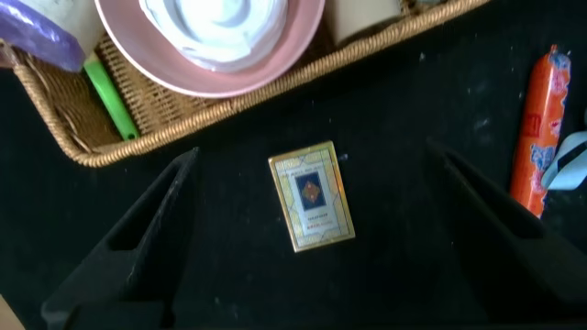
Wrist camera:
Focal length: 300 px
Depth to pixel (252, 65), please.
219 mm
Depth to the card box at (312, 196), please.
282 mm
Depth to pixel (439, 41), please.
274 mm
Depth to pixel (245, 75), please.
219 mm
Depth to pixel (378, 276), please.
304 mm
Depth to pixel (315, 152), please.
276 mm
